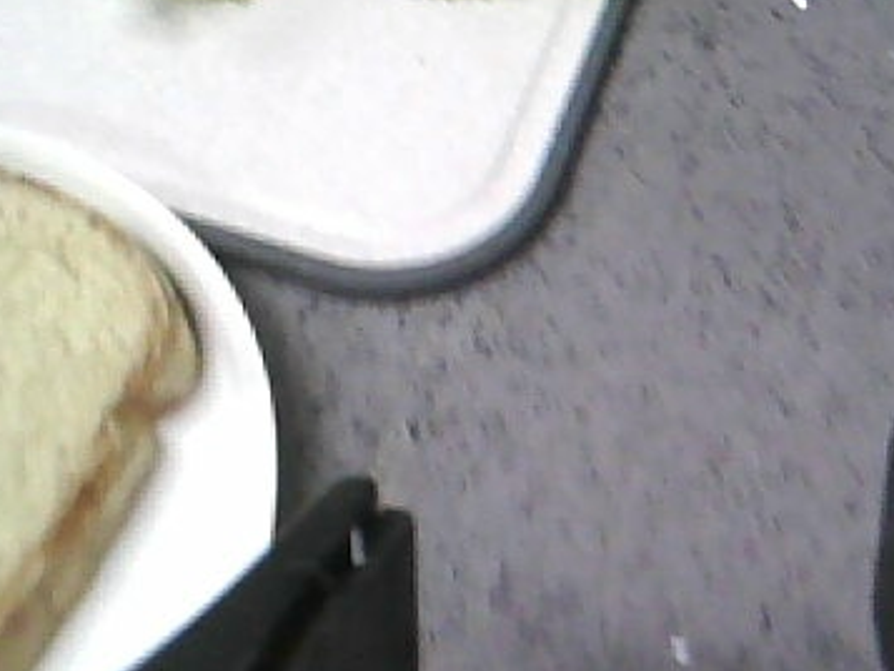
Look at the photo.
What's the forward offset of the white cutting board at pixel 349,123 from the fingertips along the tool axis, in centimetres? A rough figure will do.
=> 20 cm
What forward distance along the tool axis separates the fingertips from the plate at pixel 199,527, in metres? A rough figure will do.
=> 0.11 m
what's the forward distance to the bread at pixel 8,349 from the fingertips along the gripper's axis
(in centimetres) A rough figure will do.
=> 12 cm
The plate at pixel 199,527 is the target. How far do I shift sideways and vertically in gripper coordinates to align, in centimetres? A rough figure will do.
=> left 9 cm, then down 7 cm
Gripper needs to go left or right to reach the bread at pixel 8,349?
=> left
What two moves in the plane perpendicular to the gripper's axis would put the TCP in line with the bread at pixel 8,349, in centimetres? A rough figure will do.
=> left 12 cm, then down 4 cm
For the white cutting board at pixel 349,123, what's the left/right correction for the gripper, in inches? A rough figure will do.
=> left 3 in
